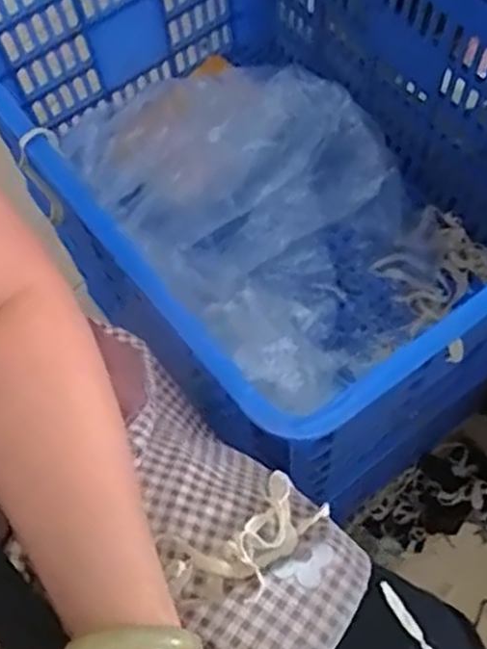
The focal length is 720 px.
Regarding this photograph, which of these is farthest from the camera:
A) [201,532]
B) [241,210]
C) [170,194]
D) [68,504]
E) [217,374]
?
[241,210]

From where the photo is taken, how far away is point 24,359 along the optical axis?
0.360 meters

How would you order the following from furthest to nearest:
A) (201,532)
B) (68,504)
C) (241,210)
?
(241,210), (201,532), (68,504)

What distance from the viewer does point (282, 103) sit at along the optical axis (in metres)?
0.839

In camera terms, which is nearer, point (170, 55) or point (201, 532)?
point (201, 532)

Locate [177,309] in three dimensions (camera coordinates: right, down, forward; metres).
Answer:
(-0.049, -0.011, 0.548)

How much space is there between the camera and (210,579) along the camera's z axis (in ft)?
1.238

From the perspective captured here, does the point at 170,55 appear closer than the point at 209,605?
No

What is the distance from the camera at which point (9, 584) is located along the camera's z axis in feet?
1.238

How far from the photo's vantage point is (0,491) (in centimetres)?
36.5

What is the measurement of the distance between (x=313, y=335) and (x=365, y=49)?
0.336 metres

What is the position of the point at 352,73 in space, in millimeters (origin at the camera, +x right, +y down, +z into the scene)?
(135, -309, 907)

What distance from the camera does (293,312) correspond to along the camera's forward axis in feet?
2.771

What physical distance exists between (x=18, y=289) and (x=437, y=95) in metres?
0.580

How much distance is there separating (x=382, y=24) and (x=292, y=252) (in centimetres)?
27.8

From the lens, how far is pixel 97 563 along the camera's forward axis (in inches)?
13.43

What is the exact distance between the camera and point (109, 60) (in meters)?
0.917

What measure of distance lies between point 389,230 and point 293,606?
0.599 m

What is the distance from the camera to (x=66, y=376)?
36.7 cm

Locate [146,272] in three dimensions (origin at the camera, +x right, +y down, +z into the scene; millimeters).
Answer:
(-75, -40, 561)

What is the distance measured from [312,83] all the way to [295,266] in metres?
0.212

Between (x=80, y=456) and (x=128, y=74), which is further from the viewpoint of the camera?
(x=128, y=74)

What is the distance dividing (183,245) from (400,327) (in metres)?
0.269
